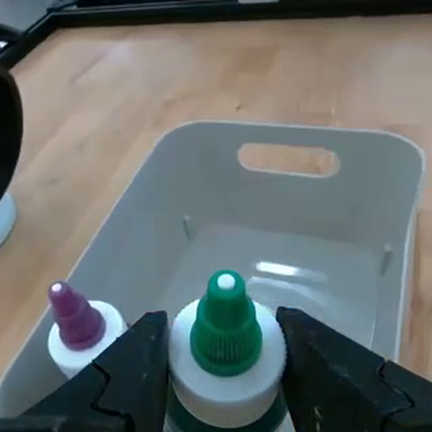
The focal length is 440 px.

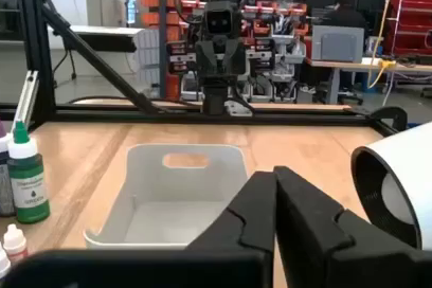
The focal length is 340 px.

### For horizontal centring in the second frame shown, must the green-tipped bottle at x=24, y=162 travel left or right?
right

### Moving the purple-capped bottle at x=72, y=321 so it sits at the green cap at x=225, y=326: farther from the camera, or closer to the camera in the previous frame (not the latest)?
closer

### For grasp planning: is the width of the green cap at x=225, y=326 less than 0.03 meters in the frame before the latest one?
yes

